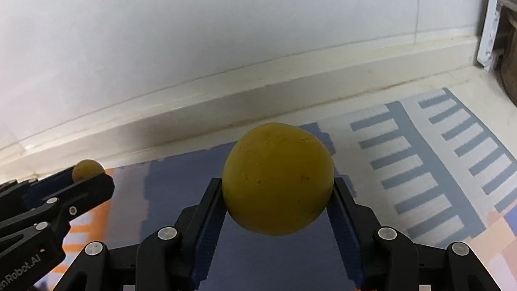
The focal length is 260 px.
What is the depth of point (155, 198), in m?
0.23
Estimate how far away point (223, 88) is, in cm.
27.1
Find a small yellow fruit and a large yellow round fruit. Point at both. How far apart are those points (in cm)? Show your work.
Small yellow fruit: pixel (86, 169), depth ~ 13.6 cm
Large yellow round fruit: pixel (278, 172), depth ~ 9.5 cm
Offset in the image plane ~ 12.7 cm
Depth offset = 13.6 - 9.5 = 4.1 cm
Straight-line distance = sqrt(offset in the image plane**2 + depth offset**2) = sqrt(12.7**2 + 4.1**2) = 13.3 cm
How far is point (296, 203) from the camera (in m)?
0.10
